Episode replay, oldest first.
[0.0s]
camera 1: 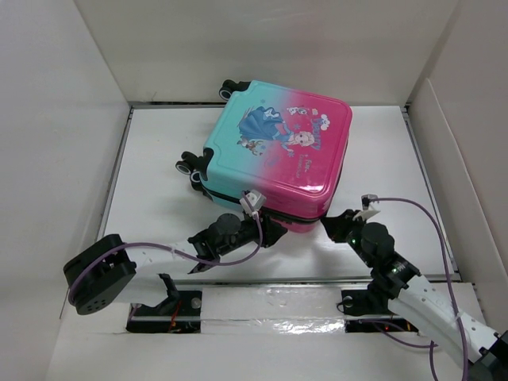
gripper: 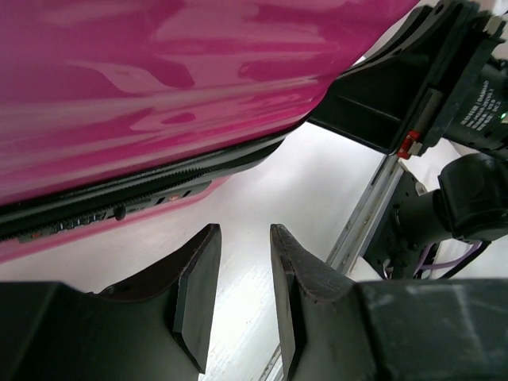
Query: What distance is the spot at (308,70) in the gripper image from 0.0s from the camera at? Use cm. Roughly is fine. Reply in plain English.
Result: Looks like 12 cm.
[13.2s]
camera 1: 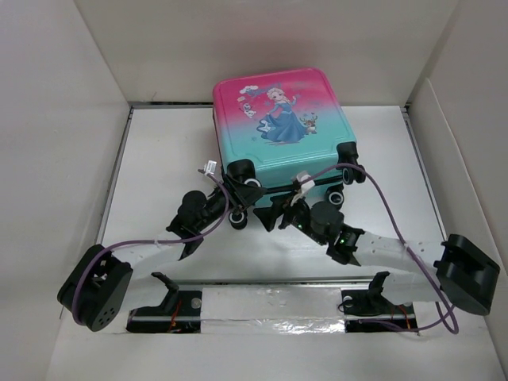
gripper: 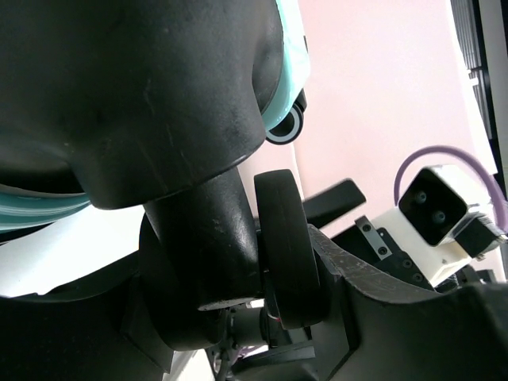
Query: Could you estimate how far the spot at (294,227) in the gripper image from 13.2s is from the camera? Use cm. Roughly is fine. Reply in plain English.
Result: That's 10 cm.
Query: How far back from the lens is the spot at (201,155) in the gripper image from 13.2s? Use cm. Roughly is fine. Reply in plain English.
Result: The camera is 7 cm from the spot at (201,155) in the gripper image from 13.2s.
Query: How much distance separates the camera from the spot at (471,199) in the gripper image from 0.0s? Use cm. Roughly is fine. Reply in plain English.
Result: Estimated at 31 cm.
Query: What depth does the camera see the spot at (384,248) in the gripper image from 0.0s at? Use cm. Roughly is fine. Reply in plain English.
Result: It's about 37 cm away.
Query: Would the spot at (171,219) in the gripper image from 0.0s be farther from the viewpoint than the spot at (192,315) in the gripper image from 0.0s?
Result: Yes
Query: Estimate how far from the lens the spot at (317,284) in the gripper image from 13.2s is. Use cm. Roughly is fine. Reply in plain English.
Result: 10 cm from the camera.
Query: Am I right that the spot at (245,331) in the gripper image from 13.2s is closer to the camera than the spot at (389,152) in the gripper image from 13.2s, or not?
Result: Yes
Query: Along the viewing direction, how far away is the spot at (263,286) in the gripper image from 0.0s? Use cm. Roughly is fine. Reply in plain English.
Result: I'd say 27 cm.
